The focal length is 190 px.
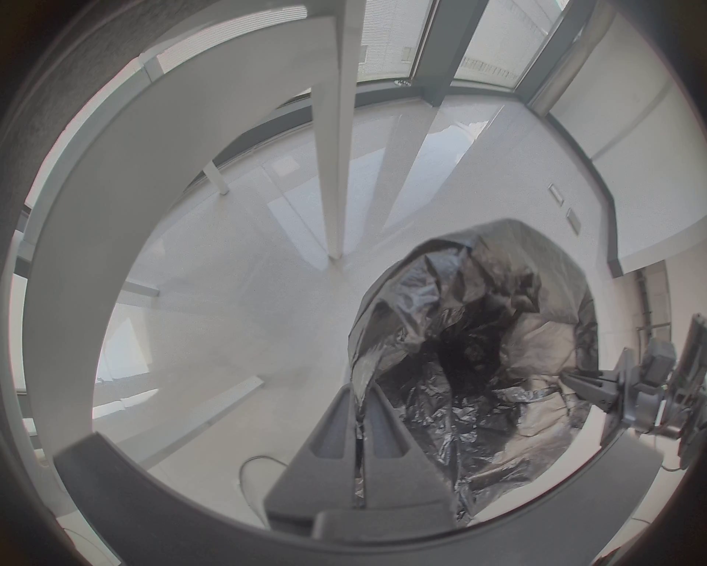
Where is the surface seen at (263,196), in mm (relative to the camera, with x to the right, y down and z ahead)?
(-231, -224, 439)

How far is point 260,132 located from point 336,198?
18.20 inches

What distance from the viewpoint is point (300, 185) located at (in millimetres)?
455

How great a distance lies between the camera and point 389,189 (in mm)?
477

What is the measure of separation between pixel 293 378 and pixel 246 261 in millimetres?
277

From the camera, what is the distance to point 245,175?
44.8cm

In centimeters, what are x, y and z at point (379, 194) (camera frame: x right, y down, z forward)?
(6.8, -23.2, 47.0)

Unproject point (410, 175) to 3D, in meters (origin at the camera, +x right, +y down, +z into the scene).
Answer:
(0.165, -0.313, 0.496)

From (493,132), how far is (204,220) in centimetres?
124.5

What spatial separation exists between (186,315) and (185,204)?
0.32 m

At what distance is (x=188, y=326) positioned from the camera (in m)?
0.35

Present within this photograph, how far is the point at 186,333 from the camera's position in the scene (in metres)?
0.35

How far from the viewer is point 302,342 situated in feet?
1.23

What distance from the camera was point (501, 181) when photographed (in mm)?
547

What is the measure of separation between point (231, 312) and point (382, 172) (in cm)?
52.7

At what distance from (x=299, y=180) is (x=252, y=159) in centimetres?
18.0

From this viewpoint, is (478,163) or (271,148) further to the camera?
(478,163)

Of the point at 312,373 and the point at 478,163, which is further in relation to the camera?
the point at 478,163

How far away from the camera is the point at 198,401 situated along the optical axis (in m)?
0.32

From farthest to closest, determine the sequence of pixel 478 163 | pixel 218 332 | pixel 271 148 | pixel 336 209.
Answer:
pixel 478 163 → pixel 271 148 → pixel 218 332 → pixel 336 209

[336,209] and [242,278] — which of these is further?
[242,278]

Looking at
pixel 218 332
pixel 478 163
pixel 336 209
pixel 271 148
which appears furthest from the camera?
pixel 478 163

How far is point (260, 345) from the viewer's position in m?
0.36
